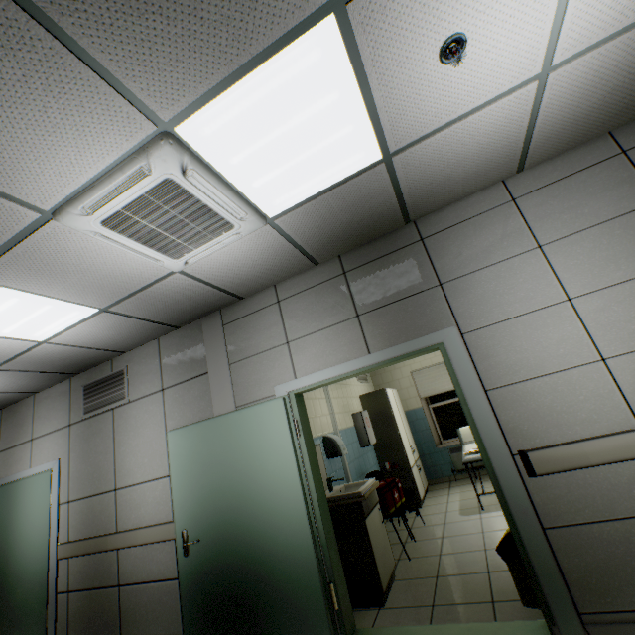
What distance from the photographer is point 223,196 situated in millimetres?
2141

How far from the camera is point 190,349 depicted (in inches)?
155

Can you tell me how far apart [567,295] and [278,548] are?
3.22m

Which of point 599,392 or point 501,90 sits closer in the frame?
point 501,90

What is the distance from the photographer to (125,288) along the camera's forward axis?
9.63 ft

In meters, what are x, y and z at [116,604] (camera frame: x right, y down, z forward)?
(-2.27, 3.24, 3.58)

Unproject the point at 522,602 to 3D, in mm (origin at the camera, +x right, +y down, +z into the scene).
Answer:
(1615, 2248, 2502)

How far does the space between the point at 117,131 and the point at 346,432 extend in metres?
4.79

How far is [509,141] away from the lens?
239cm

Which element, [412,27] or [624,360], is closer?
[412,27]

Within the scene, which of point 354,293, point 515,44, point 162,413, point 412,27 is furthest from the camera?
point 162,413

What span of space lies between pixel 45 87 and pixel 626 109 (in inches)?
145

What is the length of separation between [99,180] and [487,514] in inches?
227

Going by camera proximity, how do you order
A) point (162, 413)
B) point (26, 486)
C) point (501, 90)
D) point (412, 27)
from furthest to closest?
point (26, 486), point (162, 413), point (501, 90), point (412, 27)

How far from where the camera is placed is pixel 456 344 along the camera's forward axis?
2688 millimetres

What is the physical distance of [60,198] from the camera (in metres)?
1.90

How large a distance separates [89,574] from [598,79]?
6.76m

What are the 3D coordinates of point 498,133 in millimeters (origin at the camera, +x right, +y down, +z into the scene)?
(1305, -1327, 2289)

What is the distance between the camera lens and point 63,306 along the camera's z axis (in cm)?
295

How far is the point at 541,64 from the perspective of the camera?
187cm

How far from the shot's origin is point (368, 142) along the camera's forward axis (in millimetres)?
2076

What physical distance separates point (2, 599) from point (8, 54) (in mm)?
6576

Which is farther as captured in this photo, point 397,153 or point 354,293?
point 354,293
